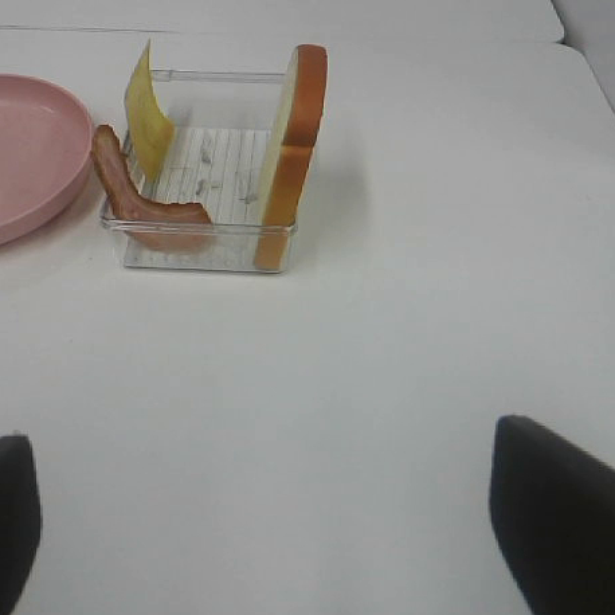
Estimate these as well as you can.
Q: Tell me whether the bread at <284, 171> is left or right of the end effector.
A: right
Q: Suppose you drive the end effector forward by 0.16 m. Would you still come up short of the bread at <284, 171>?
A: Yes.
